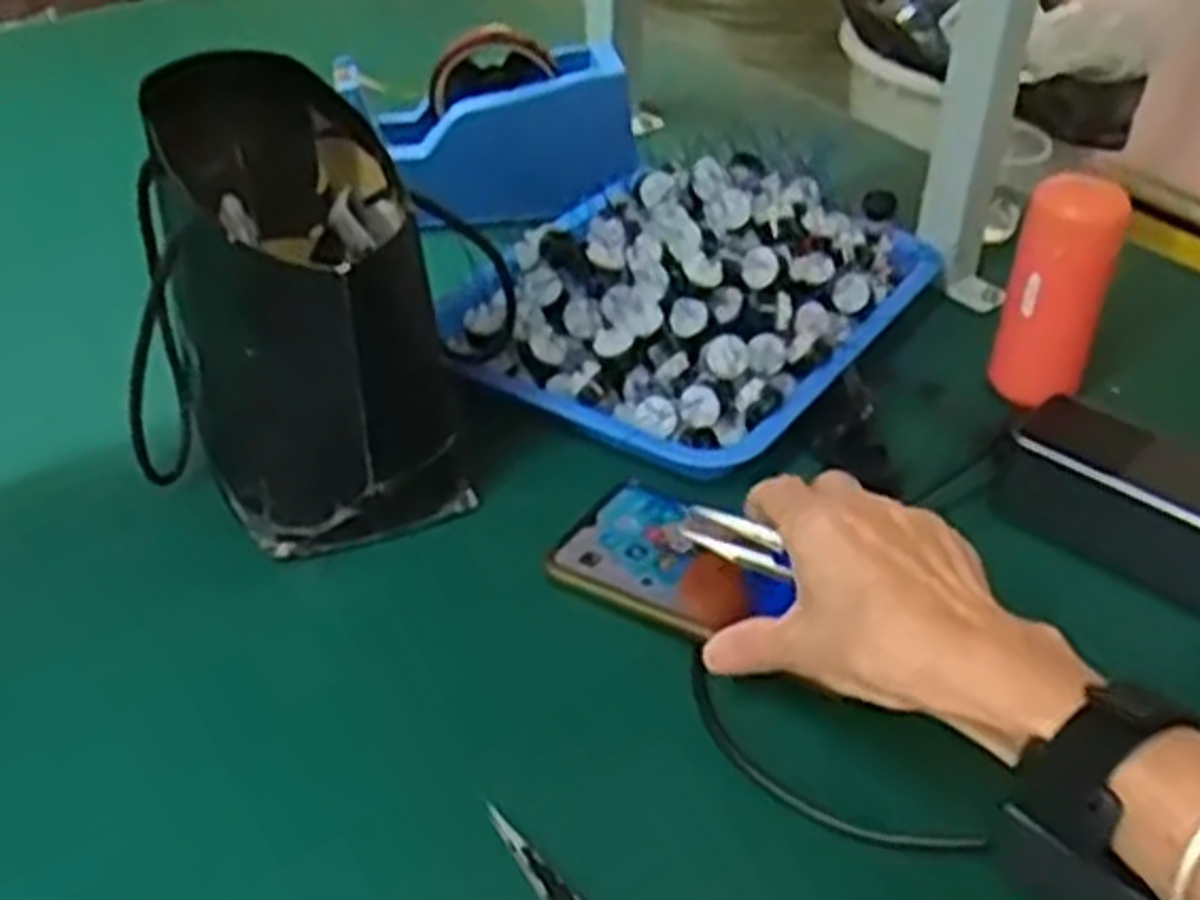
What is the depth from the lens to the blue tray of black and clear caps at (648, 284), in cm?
70.8
